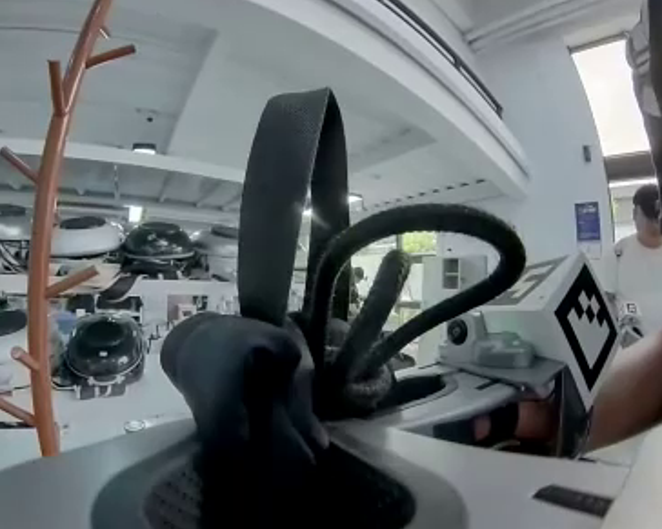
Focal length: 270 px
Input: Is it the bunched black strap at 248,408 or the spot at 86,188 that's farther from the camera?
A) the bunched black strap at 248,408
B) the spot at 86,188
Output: B)
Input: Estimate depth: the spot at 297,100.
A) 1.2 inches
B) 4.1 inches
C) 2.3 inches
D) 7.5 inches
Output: B)
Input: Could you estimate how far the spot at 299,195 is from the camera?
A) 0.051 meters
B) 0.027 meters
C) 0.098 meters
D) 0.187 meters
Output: C)
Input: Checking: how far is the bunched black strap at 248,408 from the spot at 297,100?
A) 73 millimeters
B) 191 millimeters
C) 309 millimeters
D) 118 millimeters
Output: D)
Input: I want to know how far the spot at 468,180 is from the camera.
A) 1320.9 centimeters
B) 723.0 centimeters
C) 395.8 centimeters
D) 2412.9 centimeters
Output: C)
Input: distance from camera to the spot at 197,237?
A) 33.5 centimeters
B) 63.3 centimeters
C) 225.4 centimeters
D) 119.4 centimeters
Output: D)
